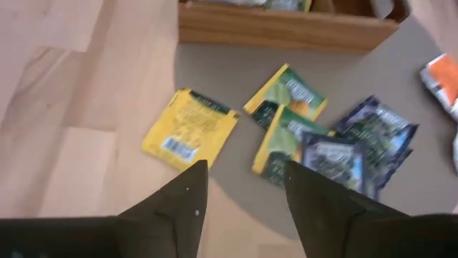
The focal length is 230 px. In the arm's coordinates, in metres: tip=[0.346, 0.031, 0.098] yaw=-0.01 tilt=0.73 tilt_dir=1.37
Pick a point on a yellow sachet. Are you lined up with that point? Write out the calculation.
Yellow sachet: pixel (190, 128)
Going straight down, the gripper lands at: (218, 192)
Gap right in the picture ≈ -0.029 m
Gap up in the picture ≈ 0.057 m
Picture right, in the arm's axes = (cos(yaw), sin(yaw)) = (cos(-0.01), sin(-0.01)) = (1.000, -0.010)
Picture up, in the arm's axes = (-sin(yaw), cos(yaw)) = (0.010, 1.000)
Move = gap right · picture right + gap up · picture up = -0.029 · (1.000, -0.010) + 0.057 · (0.010, 1.000) = (-0.028, 0.057) m
Target = tip + move = (0.346, 0.031) + (-0.028, 0.057) = (0.318, 0.088) m
Length of the move = √((-0.028)² + 0.057²) = 0.064 m
Lined up (within 0.02 m)? 0.064 ≥ 0.02, so no
